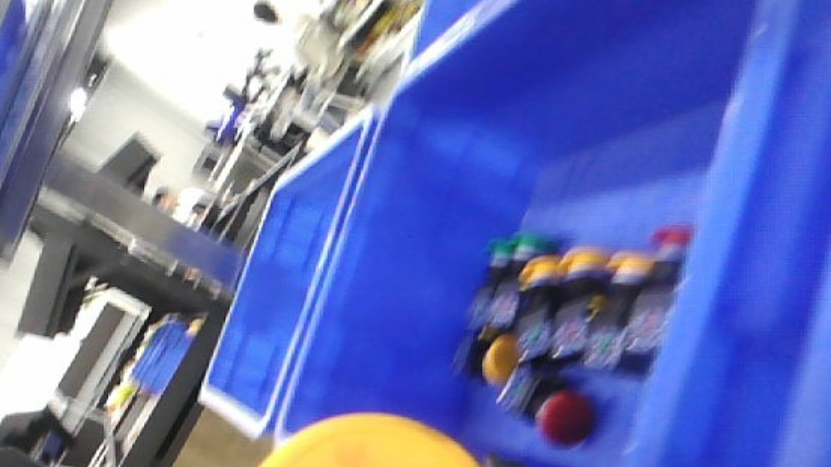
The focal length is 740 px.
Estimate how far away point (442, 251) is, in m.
0.665
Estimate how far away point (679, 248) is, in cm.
45.4
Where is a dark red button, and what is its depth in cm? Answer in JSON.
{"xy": [565, 416], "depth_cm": 50.3}
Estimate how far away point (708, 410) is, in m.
0.231
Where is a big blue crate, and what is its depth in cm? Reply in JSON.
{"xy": [245, 382], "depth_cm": 106.5}
